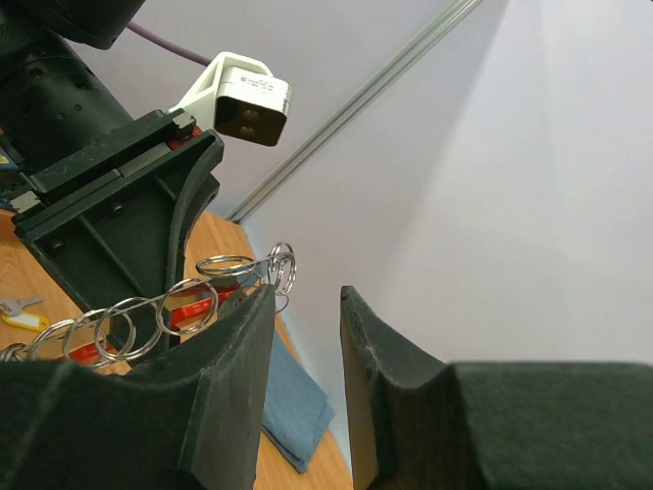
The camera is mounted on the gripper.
In this photo, of the spot at (185, 166) and the spot at (507, 165), the more distant one is the spot at (507, 165).
The spot at (287, 163) is at a depth of 1033mm.
The depth of the spot at (179, 475) is 60mm.
Along the camera's viewing axis, the spot at (364, 264) is 867mm out.
